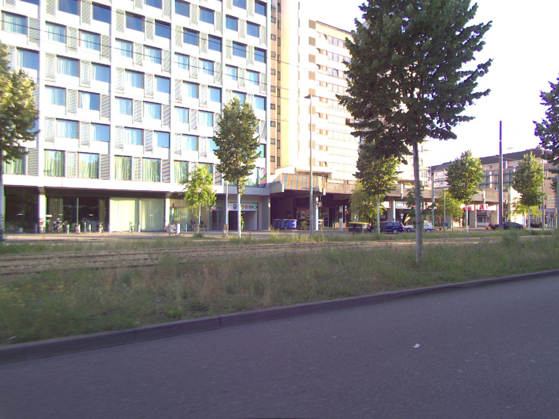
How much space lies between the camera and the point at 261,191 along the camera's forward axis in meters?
41.8

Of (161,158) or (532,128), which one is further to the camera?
(161,158)

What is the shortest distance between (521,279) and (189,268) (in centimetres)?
745

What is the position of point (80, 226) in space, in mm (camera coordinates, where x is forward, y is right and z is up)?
(34233, -19890, -1617)

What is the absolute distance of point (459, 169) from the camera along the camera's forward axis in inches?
1082

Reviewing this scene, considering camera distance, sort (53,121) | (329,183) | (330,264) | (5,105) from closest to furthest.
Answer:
(330,264)
(5,105)
(53,121)
(329,183)

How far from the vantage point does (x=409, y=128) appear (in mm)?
7933

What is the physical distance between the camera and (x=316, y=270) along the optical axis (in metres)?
6.99

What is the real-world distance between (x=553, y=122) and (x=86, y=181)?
34.8 metres

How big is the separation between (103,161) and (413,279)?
110 feet

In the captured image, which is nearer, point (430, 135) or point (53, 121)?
point (430, 135)

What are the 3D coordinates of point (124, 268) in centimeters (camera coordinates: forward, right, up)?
(735, -332, -122)

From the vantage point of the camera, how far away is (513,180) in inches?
1316

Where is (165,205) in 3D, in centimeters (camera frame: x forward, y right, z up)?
(3798, -1266, 43)

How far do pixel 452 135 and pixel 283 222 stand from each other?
38.1 metres

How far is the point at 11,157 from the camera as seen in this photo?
1369 cm

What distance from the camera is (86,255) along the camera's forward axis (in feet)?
34.7

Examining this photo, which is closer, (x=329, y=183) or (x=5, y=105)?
(x=5, y=105)

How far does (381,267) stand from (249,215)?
128 ft

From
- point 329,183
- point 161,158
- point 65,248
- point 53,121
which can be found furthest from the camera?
point 329,183

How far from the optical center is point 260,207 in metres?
43.9

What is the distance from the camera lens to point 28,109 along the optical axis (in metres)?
13.5

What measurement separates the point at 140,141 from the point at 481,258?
33.8 metres
